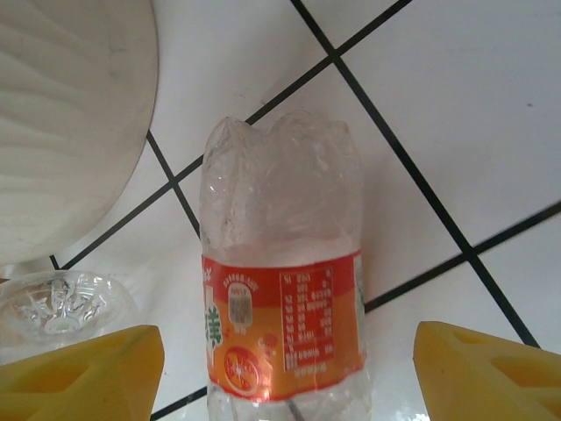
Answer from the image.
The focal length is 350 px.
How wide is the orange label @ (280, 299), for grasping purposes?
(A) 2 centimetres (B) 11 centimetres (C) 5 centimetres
C
